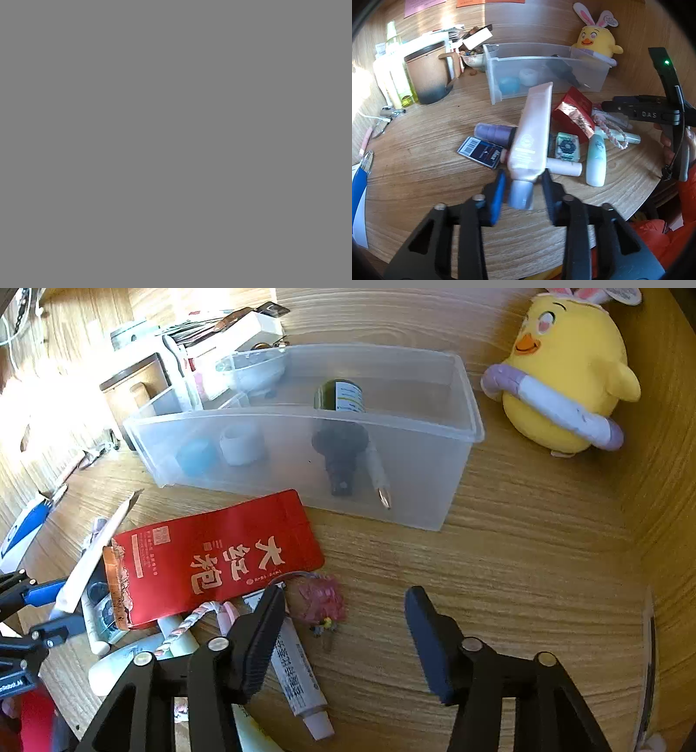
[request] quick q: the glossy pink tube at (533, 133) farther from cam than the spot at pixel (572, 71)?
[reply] No
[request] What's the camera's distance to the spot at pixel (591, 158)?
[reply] 13.5 centimetres
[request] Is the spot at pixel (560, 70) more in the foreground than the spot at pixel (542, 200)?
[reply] No
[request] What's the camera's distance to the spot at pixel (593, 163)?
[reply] 13.0 centimetres
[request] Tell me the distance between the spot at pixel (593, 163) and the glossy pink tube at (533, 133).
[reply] 7.5 centimetres
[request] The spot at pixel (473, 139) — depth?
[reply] 15.0 centimetres
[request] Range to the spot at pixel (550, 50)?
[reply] 30.1 centimetres
